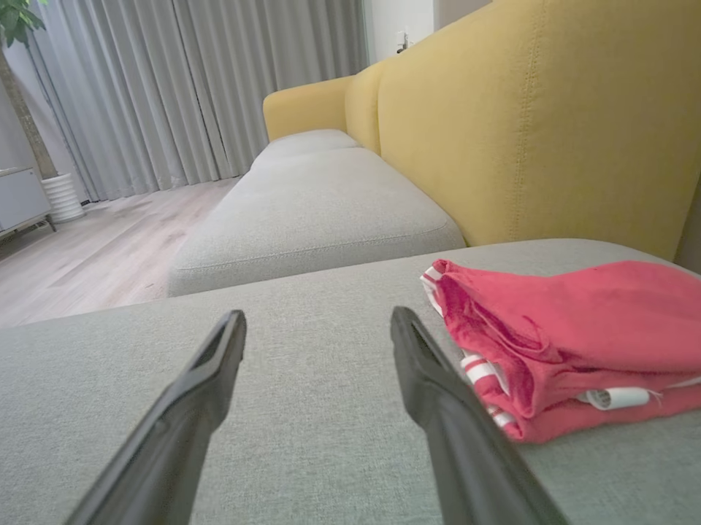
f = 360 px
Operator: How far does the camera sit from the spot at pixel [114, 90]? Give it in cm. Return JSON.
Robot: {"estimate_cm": 314.0}
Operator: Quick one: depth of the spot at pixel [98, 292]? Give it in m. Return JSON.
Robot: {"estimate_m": 1.386}
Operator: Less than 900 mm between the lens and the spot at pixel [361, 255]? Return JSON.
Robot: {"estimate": true}
